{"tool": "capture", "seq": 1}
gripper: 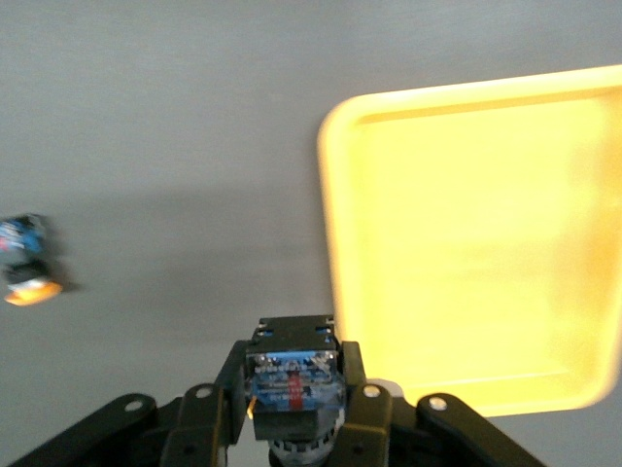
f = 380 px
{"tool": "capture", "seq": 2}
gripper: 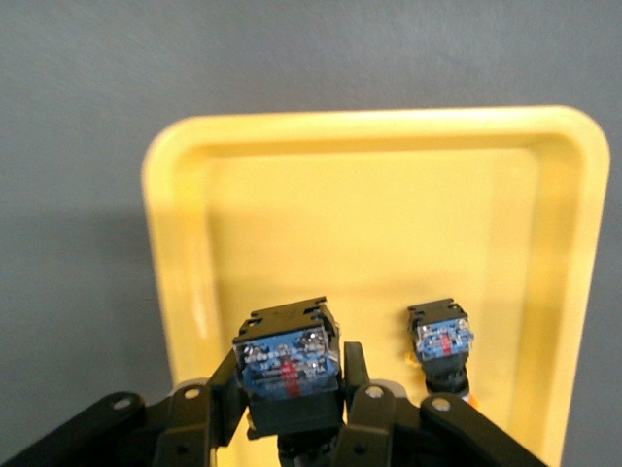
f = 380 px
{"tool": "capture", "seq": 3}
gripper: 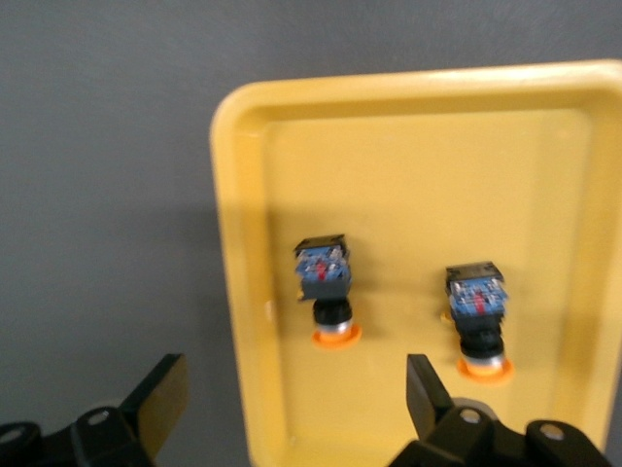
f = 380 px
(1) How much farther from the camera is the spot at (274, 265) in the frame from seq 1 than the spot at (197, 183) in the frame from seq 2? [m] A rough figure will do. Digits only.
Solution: 0.13
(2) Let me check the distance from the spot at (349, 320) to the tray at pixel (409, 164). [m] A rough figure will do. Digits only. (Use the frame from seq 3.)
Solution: 0.12
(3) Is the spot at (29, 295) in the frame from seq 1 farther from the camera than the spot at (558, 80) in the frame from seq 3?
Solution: Yes
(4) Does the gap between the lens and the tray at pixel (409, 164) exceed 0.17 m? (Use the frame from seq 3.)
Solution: Yes
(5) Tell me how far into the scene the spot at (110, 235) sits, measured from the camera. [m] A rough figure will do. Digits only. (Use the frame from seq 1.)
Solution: 0.36
